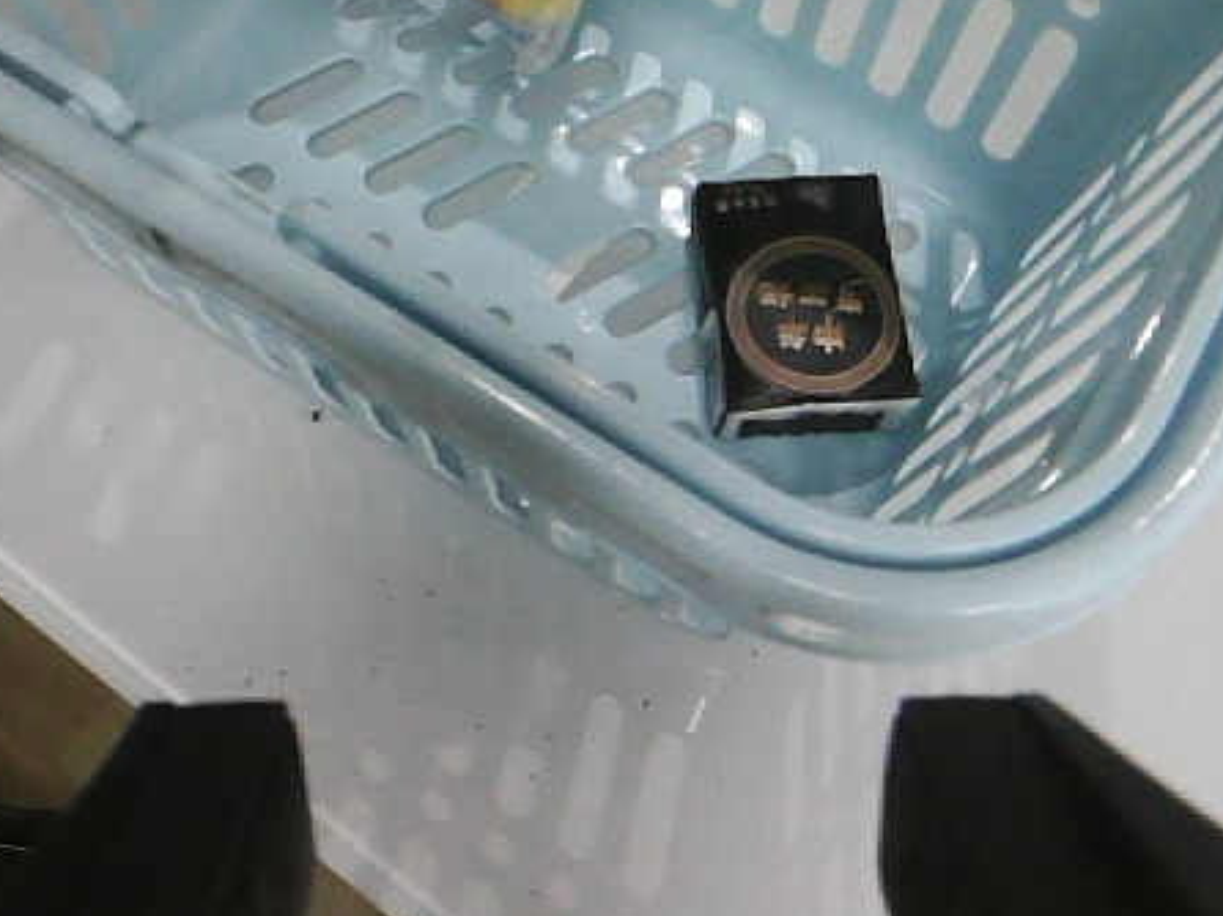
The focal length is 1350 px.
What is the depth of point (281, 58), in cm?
43.4
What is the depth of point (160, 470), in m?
0.391
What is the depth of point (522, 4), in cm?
32.0
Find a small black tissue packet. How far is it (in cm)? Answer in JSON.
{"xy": [802, 297], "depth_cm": 38.1}
